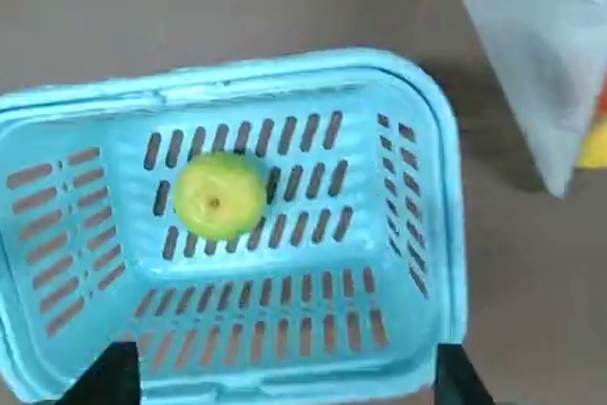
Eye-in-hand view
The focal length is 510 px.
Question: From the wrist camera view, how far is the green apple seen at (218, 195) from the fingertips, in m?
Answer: Approx. 0.29 m

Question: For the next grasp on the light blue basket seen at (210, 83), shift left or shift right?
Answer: Left

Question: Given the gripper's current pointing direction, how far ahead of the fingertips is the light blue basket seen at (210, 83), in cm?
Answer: Approx. 16 cm

